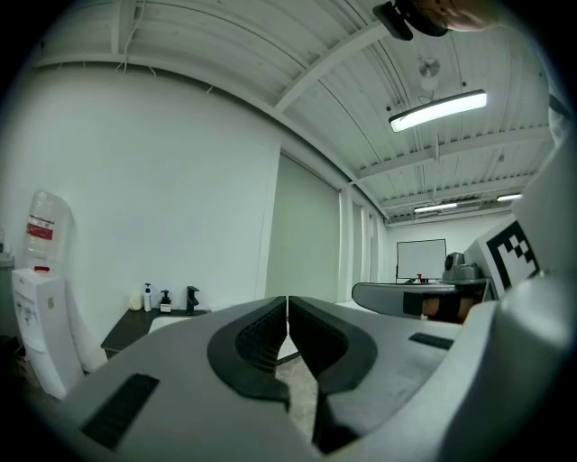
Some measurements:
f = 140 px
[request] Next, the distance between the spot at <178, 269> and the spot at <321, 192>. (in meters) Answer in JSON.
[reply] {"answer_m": 2.07}
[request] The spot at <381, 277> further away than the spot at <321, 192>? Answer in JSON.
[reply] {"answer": true}
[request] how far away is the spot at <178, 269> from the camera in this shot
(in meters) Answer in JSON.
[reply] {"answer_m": 0.71}
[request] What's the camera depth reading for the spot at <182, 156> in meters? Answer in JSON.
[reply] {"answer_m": 0.78}
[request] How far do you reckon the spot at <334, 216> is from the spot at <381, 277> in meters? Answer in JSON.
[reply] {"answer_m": 2.84}
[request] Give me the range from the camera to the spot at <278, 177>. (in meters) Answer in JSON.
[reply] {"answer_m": 1.55}
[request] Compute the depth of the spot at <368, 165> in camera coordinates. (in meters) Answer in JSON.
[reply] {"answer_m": 2.25}
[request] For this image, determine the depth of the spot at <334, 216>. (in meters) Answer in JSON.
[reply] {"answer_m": 2.31}
